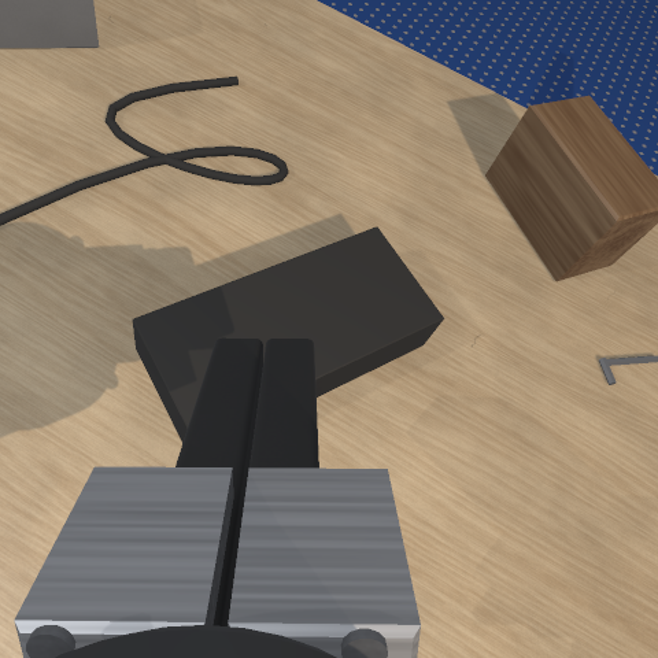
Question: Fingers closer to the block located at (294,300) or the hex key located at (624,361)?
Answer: Among the hex key located at (624,361) and the block located at (294,300), the end effector's fingertips are closer to the block.

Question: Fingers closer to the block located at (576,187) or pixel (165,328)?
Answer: Among pixel (165,328) and the block located at (576,187), the end effector's fingertips are closer to pixel (165,328).

